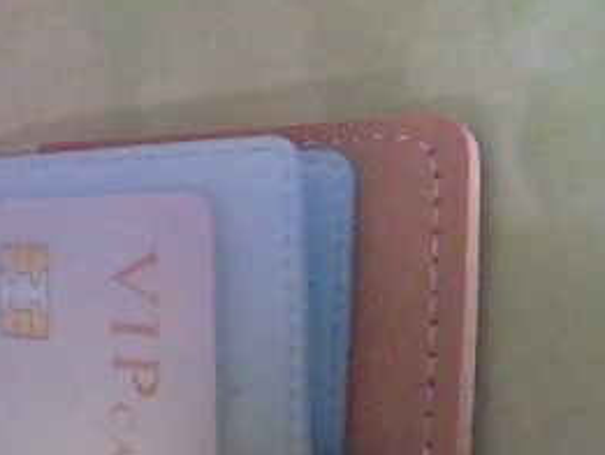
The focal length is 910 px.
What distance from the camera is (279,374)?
91 millimetres

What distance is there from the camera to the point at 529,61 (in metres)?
0.093

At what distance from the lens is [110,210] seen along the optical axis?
97mm

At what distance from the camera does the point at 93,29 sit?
0.120 m

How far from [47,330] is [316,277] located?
32 millimetres

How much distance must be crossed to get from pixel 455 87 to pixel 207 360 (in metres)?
0.038

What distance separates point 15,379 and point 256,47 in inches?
1.92

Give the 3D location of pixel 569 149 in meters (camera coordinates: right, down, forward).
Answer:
(0.025, -0.007, 0.091)

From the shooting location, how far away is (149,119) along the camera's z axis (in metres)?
0.115

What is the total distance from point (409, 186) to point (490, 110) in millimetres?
11

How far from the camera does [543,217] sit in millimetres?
91

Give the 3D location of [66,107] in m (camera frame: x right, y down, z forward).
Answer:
(-0.033, -0.017, 0.122)

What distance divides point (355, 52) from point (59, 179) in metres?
0.037

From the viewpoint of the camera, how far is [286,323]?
0.091 metres

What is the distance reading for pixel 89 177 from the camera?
0.331 feet

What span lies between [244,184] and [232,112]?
0.75 inches

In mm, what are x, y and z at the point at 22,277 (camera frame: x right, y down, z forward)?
(-33, 6, 103)

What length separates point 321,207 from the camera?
93mm
